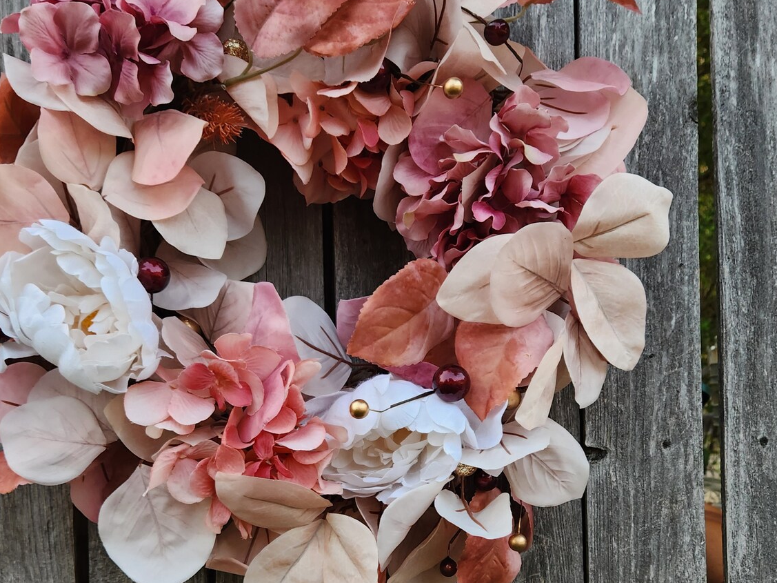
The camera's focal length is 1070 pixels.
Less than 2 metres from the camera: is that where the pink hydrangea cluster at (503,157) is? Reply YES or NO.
YES.
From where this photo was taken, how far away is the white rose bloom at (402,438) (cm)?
75.7 centimetres.
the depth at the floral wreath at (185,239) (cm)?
74.2 centimetres.
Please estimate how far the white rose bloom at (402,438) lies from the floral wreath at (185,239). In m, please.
0.205 metres.
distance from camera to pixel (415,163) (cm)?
75.5 centimetres.
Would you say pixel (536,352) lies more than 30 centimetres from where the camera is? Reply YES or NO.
YES.
